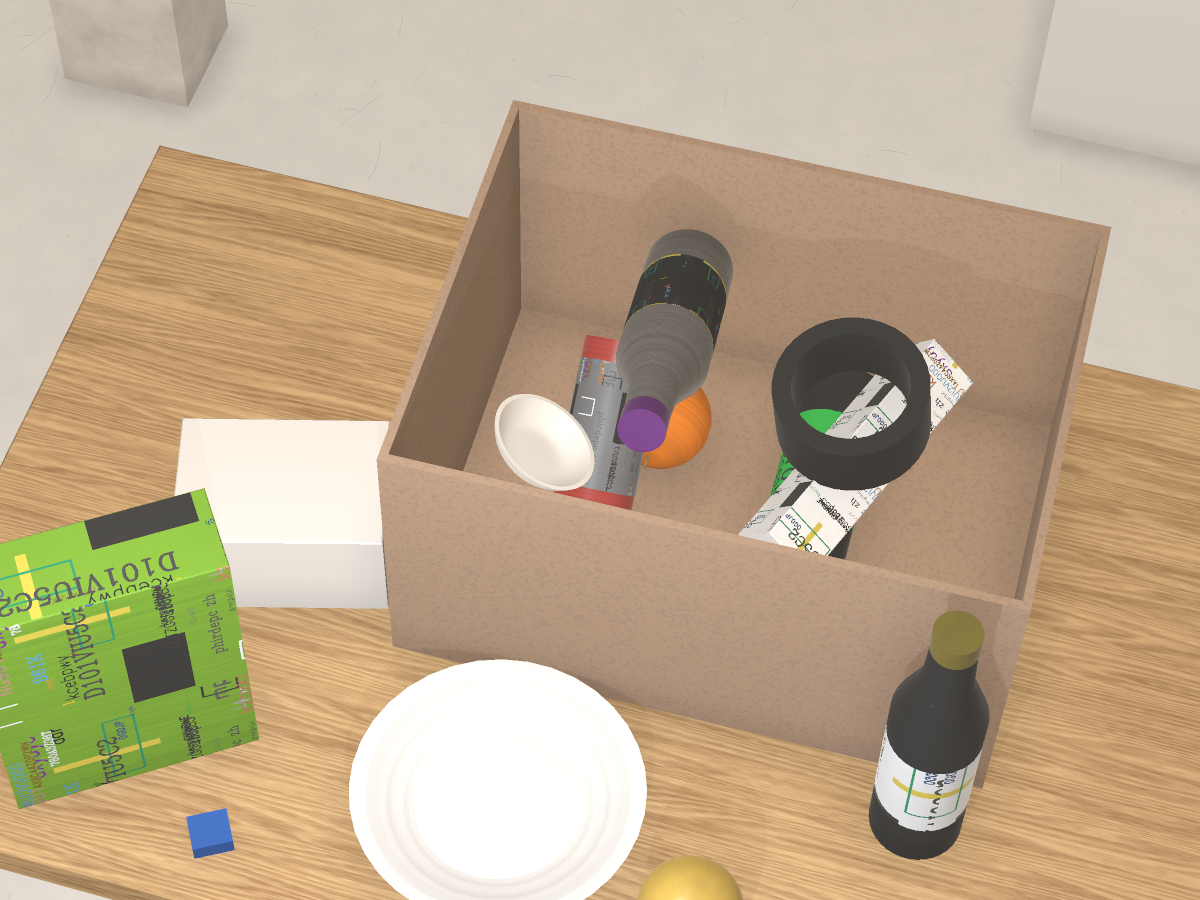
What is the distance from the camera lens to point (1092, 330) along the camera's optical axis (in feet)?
9.902

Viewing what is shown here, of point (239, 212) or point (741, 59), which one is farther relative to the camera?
point (741, 59)

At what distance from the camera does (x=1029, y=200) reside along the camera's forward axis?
3120 millimetres

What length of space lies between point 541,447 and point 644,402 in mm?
159

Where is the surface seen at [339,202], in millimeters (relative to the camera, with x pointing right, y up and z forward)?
(-194, 184, 2099)

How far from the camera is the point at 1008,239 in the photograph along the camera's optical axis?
1.841 m

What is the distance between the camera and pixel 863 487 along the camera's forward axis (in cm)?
180.6

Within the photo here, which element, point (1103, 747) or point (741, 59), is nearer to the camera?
point (1103, 747)

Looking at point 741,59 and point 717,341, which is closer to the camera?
point 717,341

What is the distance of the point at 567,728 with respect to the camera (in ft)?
6.028

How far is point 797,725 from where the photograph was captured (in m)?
1.826

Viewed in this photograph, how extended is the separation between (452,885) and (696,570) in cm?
25.9

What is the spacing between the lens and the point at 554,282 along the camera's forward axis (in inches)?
78.98

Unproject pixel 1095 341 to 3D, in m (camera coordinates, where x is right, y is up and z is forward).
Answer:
(0.529, 0.116, 3.010)

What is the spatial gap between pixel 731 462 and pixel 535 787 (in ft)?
0.948

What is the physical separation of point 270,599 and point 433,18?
1.497 metres

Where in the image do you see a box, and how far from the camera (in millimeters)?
[292,507], 1846 millimeters

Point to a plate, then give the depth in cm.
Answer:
(497, 786), 181.9 cm

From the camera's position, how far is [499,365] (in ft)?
6.584
